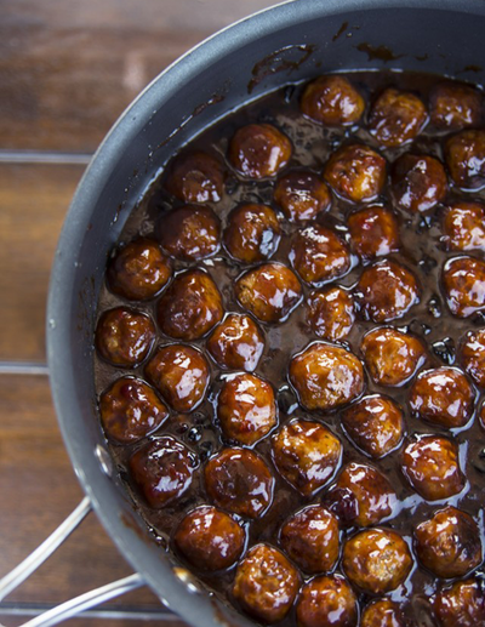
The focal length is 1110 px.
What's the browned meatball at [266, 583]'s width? 1.0 inches
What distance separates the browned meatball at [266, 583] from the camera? 17.3 inches
